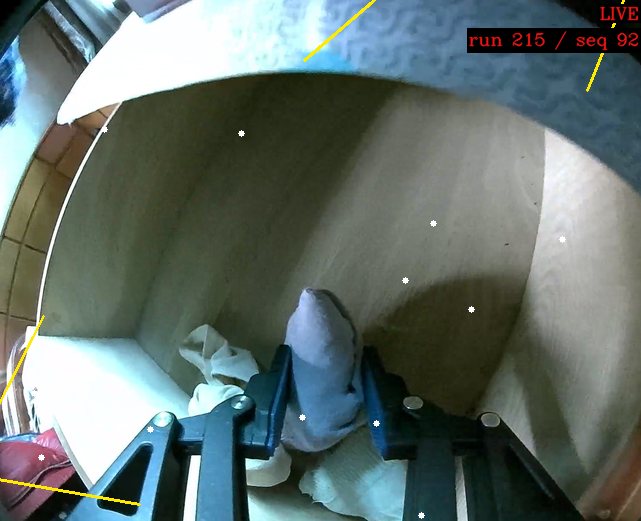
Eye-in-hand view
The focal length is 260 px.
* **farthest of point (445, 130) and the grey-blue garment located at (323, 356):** Point (445, 130)
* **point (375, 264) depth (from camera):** 5.5 in
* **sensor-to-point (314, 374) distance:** 3.7 in
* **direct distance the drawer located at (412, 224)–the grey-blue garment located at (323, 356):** 3.4 in
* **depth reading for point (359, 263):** 5.6 in
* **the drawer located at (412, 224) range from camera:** 5.4 in
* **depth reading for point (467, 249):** 5.0 in
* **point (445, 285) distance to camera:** 5.0 in
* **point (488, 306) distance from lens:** 4.7 in
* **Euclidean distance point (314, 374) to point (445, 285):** 3.3 in
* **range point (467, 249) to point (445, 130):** 3.0 in
